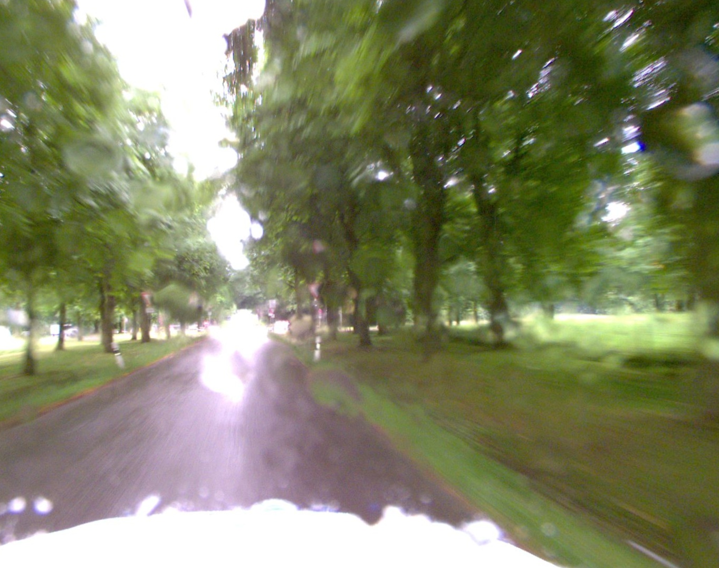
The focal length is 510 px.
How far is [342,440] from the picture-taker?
21.4 ft

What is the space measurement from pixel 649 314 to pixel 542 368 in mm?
26366

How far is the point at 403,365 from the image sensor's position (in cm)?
1634

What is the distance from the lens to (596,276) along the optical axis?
2119cm

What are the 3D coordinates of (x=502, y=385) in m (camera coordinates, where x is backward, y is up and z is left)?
(-11.91, -2.18, -2.89)

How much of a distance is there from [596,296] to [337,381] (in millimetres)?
13125

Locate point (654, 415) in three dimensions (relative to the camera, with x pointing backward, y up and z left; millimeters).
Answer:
(-8140, -1844, -3912)

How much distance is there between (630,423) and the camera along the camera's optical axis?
26.1 ft

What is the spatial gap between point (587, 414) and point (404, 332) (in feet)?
95.7

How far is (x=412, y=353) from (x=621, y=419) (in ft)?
42.5

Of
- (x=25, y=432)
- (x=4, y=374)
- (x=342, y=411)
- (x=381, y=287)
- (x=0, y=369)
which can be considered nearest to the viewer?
(x=25, y=432)

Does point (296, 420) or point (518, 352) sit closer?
point (296, 420)

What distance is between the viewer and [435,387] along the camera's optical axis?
12.5m

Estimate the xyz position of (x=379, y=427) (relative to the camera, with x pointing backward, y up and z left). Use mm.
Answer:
(-7503, -2050, -208)

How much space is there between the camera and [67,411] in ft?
27.2

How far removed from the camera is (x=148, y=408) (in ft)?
27.3

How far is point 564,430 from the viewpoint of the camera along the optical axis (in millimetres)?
8063

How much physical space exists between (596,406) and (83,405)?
29.7 feet

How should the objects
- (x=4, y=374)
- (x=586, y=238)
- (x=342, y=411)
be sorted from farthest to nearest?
(x=586, y=238) > (x=4, y=374) > (x=342, y=411)

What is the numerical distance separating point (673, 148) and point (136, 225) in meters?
15.4

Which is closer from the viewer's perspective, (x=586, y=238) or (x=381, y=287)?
(x=586, y=238)

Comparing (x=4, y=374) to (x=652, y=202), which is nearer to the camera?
(x=4, y=374)

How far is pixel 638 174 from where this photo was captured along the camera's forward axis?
21637mm
